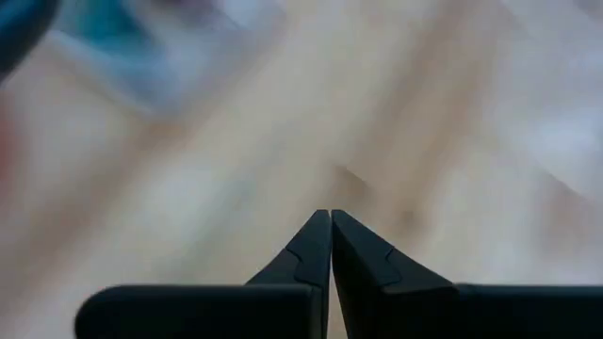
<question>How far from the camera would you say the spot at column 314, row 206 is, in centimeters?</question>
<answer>It's 21.2cm away.</answer>
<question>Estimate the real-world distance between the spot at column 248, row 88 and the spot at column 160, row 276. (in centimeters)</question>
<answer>Around 13.8cm.</answer>
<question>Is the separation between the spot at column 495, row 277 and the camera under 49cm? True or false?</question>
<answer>true</answer>
